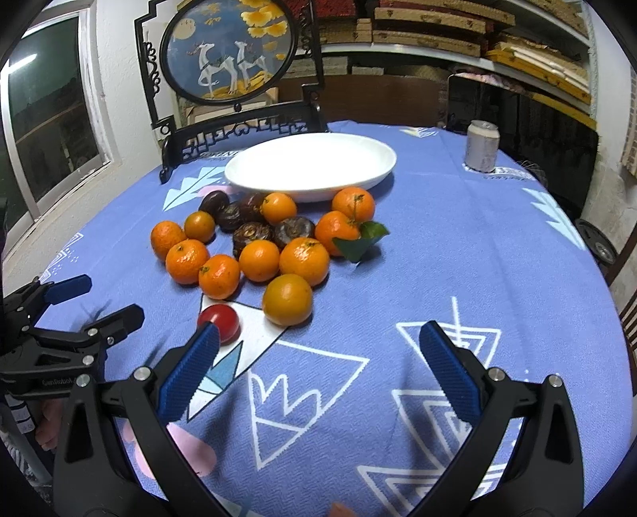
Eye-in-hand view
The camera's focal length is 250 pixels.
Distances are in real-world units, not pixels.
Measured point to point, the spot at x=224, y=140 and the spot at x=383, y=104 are 852 millimeters apart.
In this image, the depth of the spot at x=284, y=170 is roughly 378 millimeters.
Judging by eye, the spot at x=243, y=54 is 377 millimeters from the camera.
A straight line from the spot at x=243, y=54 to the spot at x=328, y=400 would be 594 millimeters long.
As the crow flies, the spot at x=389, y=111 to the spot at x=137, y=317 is 1236 millimeters.
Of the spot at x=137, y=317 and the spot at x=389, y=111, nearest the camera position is the spot at x=137, y=317.
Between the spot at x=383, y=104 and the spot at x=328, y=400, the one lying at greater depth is the spot at x=383, y=104.
